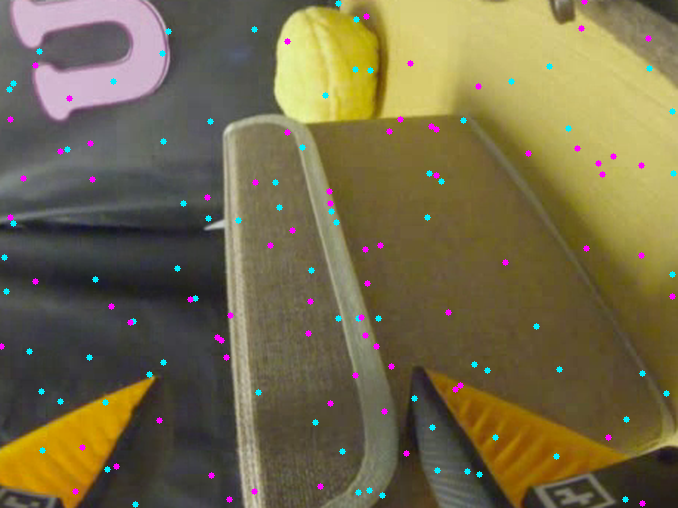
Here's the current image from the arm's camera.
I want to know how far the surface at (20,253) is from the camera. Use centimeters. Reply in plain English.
About 104 centimeters from the camera.
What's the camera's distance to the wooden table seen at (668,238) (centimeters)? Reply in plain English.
Looks like 18 centimeters.
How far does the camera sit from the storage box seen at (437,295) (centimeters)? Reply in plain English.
Estimated at 20 centimeters.
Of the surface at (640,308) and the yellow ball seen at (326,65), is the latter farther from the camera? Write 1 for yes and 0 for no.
1
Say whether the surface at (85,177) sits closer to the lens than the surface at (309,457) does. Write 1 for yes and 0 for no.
0
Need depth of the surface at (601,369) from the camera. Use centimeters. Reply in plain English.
Looks like 18 centimeters.
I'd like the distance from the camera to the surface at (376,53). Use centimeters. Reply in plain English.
Roughly 48 centimeters from the viewpoint.
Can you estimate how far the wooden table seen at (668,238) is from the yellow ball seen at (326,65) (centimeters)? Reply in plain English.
Looks like 39 centimeters.
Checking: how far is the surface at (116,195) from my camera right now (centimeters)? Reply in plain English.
112 centimeters or so.
